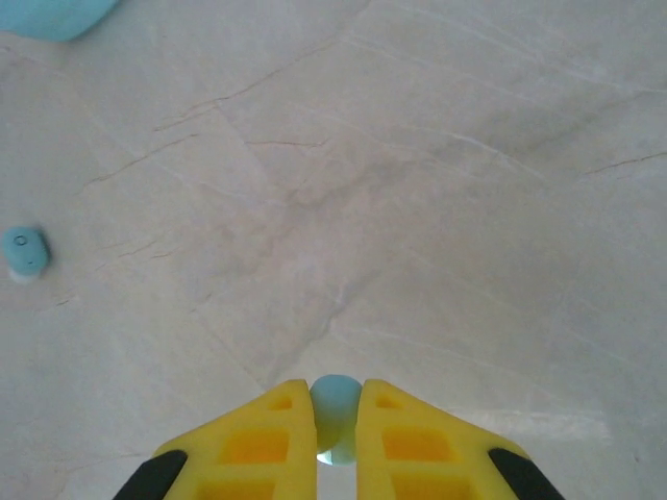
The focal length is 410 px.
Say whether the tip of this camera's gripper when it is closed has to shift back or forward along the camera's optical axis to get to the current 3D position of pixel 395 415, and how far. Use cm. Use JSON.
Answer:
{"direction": "back", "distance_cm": 1.9}

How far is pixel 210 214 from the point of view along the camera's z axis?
0.473 ft

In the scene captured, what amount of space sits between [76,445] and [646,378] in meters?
0.251

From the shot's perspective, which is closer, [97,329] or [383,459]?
[383,459]

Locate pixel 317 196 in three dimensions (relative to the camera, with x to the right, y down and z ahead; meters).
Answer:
(-0.003, -0.017, 0.126)

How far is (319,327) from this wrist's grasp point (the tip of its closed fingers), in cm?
4.5

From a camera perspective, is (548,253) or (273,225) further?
(273,225)

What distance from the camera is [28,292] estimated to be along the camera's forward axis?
7.89 inches

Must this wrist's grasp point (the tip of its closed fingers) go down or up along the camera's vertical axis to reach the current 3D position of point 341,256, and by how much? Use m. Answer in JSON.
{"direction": "up", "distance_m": 0.033}

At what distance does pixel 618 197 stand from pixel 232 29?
116 millimetres

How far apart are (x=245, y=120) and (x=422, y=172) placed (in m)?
0.059

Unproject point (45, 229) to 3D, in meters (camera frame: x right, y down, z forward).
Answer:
(-0.128, -0.010, 0.184)

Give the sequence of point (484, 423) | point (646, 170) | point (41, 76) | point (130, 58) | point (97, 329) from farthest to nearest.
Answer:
point (97, 329) → point (41, 76) → point (130, 58) → point (484, 423) → point (646, 170)

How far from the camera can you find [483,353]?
0.381ft

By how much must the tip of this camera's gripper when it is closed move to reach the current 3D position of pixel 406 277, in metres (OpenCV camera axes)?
(0.021, -0.027, 0.027)

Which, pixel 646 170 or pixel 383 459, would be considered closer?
pixel 383 459

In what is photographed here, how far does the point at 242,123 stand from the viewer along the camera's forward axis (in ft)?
0.429

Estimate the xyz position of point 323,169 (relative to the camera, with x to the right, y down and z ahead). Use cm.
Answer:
(-0.2, -2.5, 12.3)

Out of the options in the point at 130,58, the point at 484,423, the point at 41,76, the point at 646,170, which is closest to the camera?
the point at 646,170

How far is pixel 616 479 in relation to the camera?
0.109m

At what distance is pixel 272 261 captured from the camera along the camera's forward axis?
0.453 feet

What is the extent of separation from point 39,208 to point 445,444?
0.640ft

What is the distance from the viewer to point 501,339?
11.3 cm

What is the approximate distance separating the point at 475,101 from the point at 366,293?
2.43 inches

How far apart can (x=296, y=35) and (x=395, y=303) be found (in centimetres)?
8.3

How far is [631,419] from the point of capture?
0.343 feet

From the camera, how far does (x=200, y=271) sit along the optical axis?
0.152 meters
